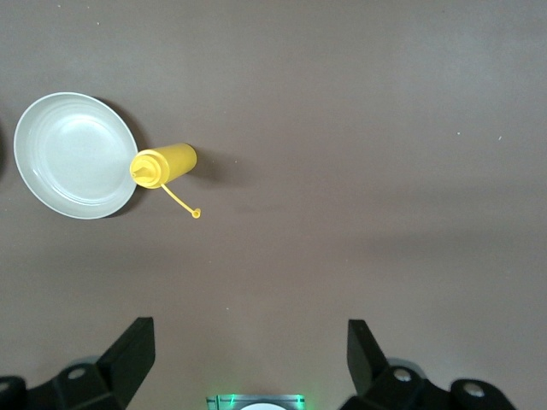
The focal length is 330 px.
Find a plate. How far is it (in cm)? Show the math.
Position in the image: (74, 149)
Edges: (72, 216), (78, 93)
Size in pixels = sqrt((78 - 72)^2 + (216 - 93)^2) = 123 px
Physical size ≈ 19.7 cm
Depth = focal length * physical size / size in pixels = 330 * 19.7 / 123 = 52.9 cm
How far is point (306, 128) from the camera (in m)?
0.51
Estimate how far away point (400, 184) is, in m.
0.53
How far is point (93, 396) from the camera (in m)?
0.09
